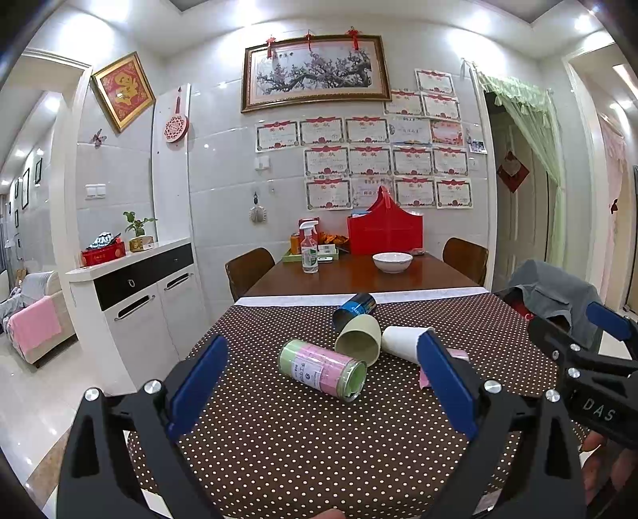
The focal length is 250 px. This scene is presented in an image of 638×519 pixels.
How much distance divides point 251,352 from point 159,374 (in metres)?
1.048

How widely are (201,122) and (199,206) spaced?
0.619 metres

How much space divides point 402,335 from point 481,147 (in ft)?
5.163

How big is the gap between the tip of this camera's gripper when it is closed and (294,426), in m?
0.245

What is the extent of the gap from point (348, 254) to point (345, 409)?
3.614 feet

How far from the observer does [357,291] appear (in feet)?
2.608

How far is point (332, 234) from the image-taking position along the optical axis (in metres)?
1.504

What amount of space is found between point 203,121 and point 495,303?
1931mm

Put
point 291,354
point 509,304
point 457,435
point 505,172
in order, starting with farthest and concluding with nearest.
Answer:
1. point 505,172
2. point 509,304
3. point 291,354
4. point 457,435

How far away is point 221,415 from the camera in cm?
29.9

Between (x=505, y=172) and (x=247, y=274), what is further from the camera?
(x=505, y=172)

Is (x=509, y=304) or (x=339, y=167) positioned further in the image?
(x=339, y=167)

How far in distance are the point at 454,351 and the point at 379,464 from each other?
0.700 ft

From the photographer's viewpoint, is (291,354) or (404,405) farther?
(291,354)

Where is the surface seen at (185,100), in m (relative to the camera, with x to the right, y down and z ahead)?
(-1.007, -1.236, 1.312)

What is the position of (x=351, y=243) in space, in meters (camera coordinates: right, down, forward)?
(0.168, -0.129, 1.344)

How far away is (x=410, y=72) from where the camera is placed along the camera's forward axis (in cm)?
116.9

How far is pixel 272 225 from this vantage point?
1.518m

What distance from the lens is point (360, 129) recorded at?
4.369 ft

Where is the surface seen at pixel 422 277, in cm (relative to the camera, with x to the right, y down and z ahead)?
(38.6, 4.1, 87.1)

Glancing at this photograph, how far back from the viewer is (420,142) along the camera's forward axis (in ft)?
4.299

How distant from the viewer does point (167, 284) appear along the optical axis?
1250 mm

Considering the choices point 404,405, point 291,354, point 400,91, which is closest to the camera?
point 404,405

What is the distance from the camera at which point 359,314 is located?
52.0 centimetres

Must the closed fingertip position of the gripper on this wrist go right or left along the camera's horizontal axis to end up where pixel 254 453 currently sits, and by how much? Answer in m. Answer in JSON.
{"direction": "left", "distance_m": 0.083}

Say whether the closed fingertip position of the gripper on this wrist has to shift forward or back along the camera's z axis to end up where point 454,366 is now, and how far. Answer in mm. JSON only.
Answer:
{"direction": "back", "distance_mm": 51}

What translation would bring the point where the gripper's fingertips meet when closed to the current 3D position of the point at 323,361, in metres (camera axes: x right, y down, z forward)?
(0.005, 0.105, 0.213)
